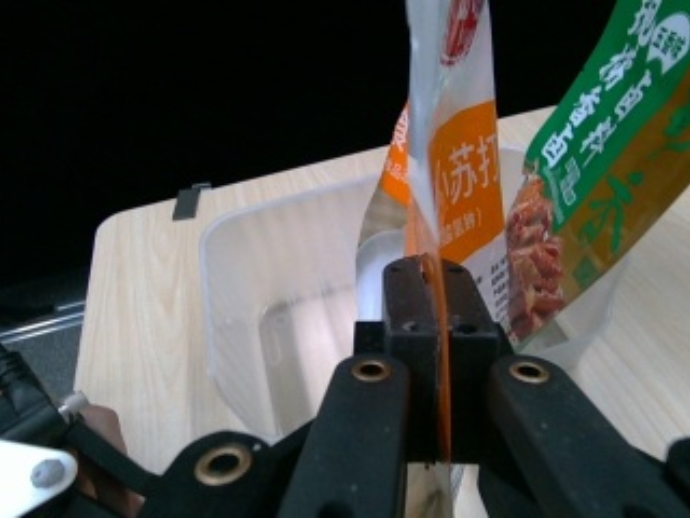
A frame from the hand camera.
point x=294, y=322 depth from viewpoint (millimeters) = 360
green bag in view = yes
point x=136, y=242-point x=257, y=262 closer to camera = point x=257, y=262
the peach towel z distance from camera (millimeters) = not visible
